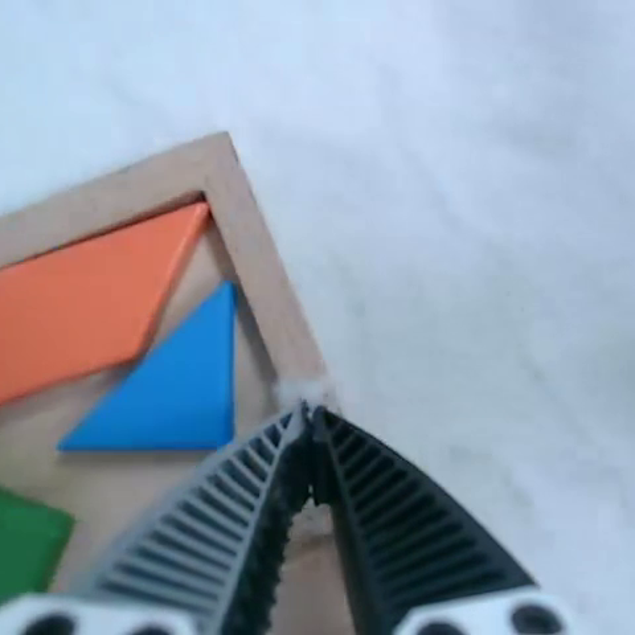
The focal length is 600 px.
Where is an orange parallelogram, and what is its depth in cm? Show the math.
Location: (68, 311)
Edges: (42, 255), (84, 375)
Apparent size = sqrt((84 - 42)^2 + (375 - 255)^2) = 127 px
Physical size ≈ 3.0 cm
Distance from the camera = focal length * physical size / apparent size = 600 * 3.0 / 127 = 14.2 cm
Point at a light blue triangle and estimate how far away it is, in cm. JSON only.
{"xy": [179, 384], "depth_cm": 14.3}
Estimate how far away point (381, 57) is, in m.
0.147
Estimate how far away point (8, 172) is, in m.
0.142
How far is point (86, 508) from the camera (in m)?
0.148
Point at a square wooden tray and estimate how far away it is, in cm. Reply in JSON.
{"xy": [258, 253], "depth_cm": 14.5}
